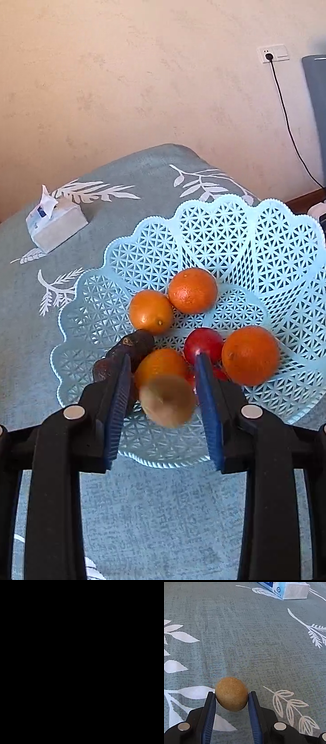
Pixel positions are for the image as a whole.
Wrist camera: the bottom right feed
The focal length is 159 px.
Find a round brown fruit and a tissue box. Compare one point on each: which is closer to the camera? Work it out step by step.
Round brown fruit: pixel (231, 698), depth ≈ 11.6 cm
Tissue box: pixel (281, 582), depth ≈ 30.6 cm
Comparison: 11.6 < 30.6
Answer: round brown fruit
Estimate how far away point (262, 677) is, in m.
0.178
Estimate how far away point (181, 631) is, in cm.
21.4
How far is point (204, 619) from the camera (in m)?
0.238
